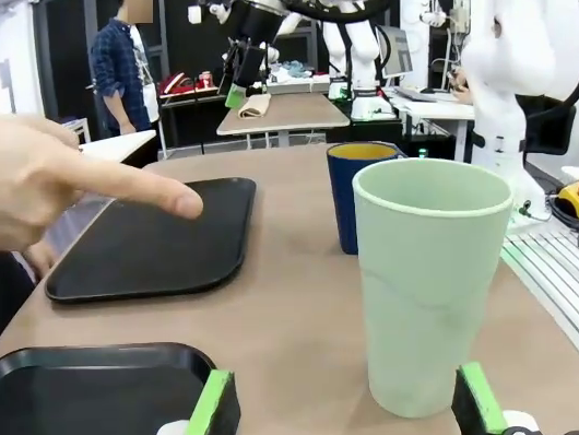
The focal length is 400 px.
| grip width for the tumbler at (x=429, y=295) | 2.8in |
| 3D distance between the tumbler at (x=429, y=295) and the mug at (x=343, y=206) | 9.8in |
